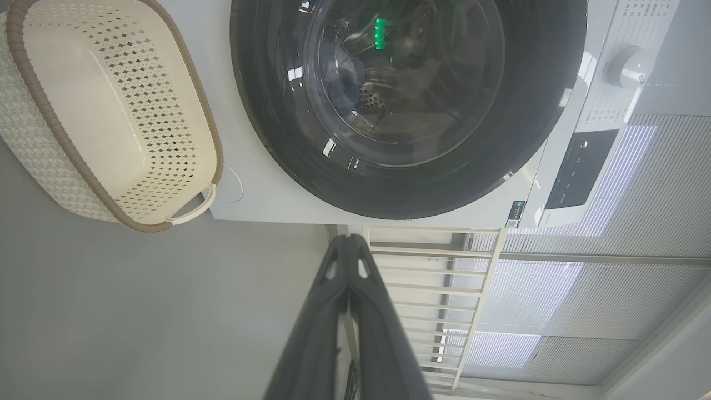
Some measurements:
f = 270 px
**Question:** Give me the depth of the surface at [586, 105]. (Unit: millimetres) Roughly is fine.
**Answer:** 378 millimeters

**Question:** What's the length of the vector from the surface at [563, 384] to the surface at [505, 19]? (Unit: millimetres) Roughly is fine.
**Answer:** 3008 millimeters

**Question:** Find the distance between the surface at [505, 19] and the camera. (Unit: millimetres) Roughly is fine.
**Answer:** 335 millimeters

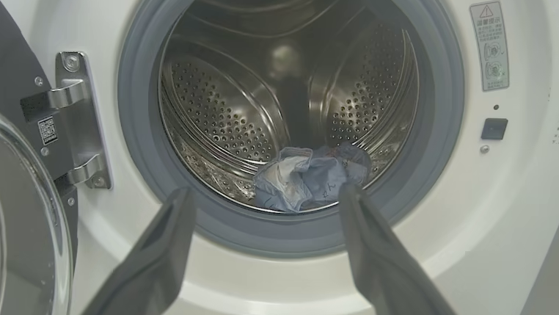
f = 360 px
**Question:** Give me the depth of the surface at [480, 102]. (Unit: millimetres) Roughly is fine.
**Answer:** 321 millimeters

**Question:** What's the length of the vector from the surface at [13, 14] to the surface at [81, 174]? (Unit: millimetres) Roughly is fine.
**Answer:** 139 millimeters

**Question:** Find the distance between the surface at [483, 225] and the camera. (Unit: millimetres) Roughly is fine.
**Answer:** 367 millimeters

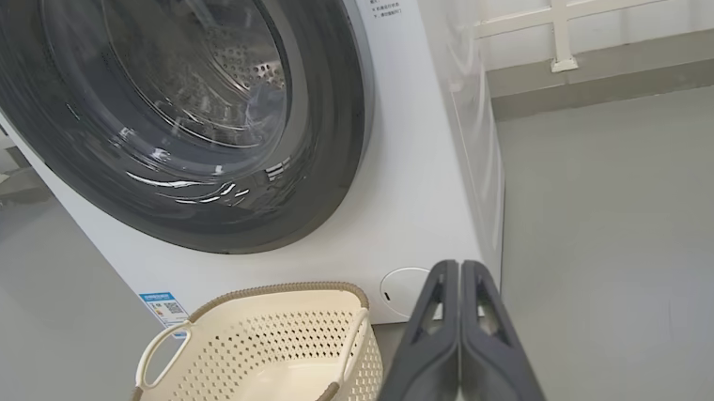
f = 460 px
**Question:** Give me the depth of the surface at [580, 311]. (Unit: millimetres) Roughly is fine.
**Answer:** 590 millimeters

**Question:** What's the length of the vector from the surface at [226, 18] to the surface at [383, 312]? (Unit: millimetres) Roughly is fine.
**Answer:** 421 millimeters

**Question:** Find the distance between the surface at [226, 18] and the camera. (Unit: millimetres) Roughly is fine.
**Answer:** 535 millimeters

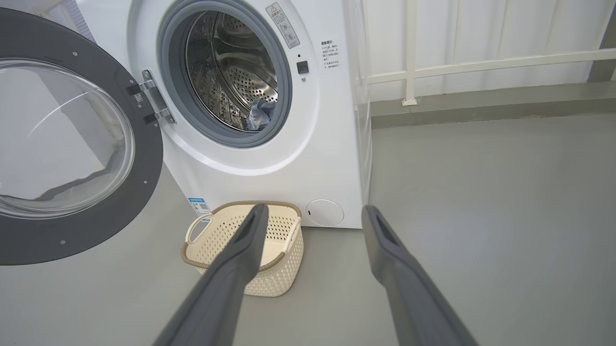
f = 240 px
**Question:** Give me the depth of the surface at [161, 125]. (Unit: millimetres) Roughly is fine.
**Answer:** 604 millimeters

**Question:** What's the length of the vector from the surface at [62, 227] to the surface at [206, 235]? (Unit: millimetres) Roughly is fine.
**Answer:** 284 millimeters

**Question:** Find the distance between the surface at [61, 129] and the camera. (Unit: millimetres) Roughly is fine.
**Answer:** 400 millimeters

